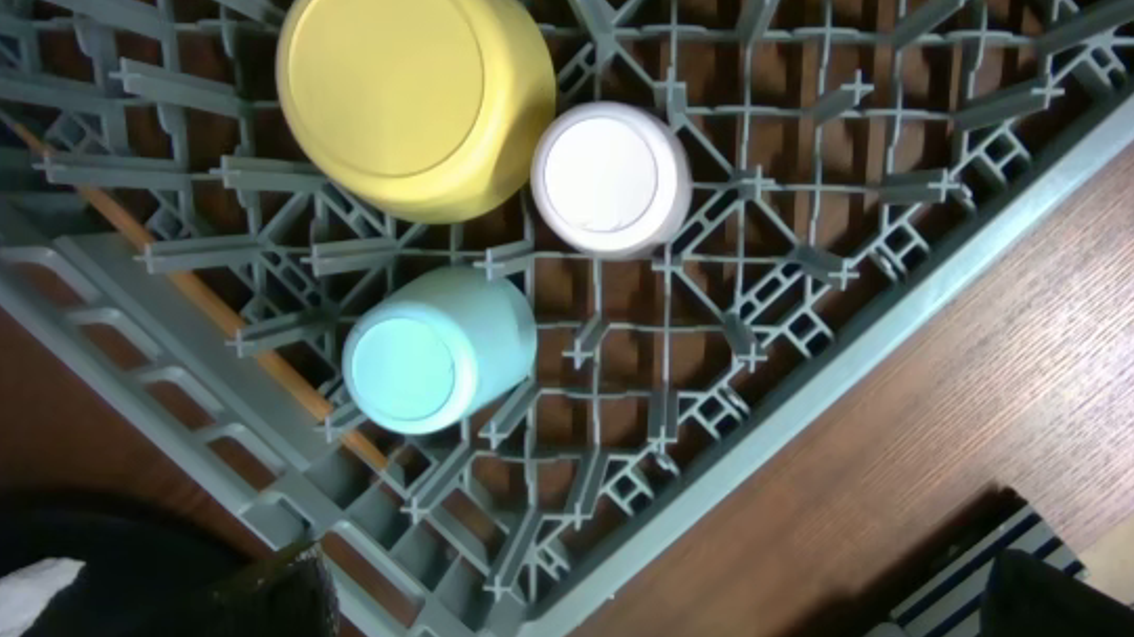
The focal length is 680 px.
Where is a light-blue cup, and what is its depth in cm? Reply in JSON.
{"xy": [439, 350], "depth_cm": 27.8}
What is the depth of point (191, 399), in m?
0.336
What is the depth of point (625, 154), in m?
0.262
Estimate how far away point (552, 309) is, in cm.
37.8
